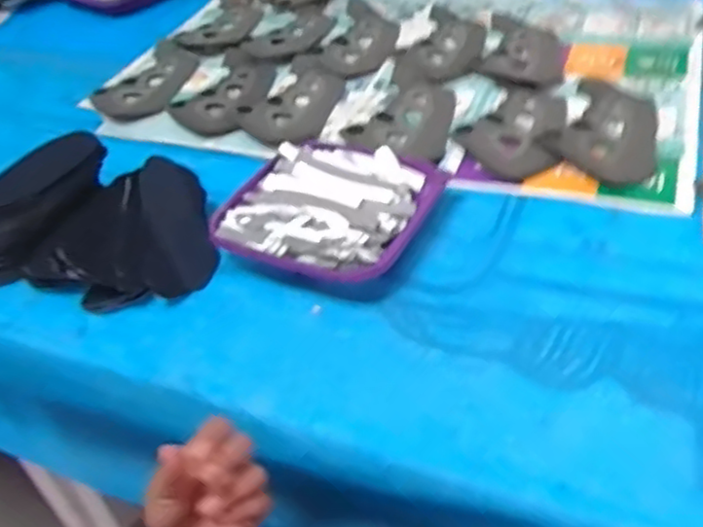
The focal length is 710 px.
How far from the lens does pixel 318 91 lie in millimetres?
896

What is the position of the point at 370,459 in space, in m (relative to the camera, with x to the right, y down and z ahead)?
(0.013, 0.138, 0.497)

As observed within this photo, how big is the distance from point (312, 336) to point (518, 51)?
55.4 cm

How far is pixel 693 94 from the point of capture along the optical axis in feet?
2.65

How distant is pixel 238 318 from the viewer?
602 millimetres

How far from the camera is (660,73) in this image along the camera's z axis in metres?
0.85

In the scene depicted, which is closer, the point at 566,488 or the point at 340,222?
the point at 566,488

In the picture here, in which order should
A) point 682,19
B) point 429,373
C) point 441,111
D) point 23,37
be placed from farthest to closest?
point 23,37 > point 682,19 > point 441,111 > point 429,373

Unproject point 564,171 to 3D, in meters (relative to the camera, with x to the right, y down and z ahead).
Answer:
(0.215, -0.093, 0.716)

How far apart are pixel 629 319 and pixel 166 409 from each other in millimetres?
375

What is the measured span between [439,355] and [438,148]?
0.992 ft

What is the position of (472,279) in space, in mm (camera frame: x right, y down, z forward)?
(105, 14, 616)

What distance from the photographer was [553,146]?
0.74 meters

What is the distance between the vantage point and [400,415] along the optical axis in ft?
1.68

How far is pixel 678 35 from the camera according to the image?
92.3cm

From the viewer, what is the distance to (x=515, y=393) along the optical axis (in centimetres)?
52.1

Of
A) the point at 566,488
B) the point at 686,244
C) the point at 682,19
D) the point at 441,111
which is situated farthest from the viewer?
the point at 682,19

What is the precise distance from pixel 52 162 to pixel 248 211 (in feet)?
0.66

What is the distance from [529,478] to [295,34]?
0.77 meters

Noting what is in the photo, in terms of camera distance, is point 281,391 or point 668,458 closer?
point 668,458

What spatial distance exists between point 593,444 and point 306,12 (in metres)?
0.83

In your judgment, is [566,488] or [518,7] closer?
[566,488]

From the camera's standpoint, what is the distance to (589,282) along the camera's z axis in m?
0.61
